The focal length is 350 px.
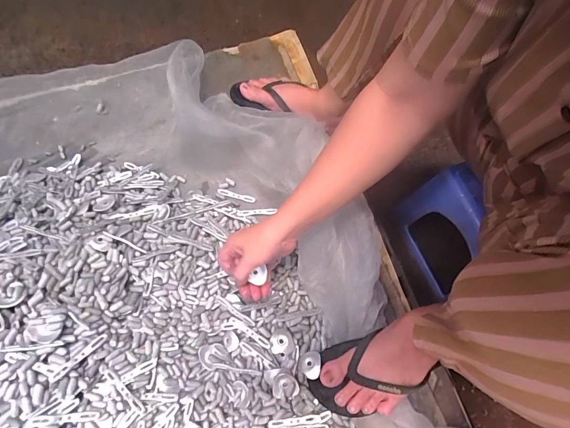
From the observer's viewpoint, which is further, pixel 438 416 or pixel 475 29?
pixel 438 416

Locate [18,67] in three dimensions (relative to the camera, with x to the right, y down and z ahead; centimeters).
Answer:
(-68.2, -37.5, 89.2)

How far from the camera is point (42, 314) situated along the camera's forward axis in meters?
0.41

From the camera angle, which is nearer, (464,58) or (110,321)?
(464,58)

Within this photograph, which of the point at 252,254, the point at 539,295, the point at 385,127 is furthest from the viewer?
the point at 252,254

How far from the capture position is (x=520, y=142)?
0.29 meters

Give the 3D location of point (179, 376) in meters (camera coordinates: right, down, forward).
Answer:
(-0.143, 0.220, 0.473)

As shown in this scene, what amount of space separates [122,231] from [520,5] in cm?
52.6

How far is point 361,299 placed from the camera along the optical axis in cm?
49.0

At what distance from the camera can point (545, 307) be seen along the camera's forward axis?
0.660ft

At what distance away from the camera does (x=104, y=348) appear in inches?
16.86

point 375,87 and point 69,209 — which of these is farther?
point 69,209

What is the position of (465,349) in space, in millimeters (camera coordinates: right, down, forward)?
(156, 116, 301)

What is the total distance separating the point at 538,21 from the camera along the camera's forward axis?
235mm

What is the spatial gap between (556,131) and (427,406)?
40.7cm

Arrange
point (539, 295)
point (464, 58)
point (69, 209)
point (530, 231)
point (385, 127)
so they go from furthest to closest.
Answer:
point (69, 209) > point (385, 127) > point (464, 58) > point (530, 231) > point (539, 295)

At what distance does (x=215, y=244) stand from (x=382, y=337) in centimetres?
28.3

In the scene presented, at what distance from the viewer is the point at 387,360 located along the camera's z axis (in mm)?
465

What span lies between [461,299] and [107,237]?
45.6 centimetres

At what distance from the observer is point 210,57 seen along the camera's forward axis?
0.73 m

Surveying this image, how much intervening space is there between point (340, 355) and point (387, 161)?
0.28 m

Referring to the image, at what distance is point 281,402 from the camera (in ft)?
1.54

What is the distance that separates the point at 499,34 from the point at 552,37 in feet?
0.16
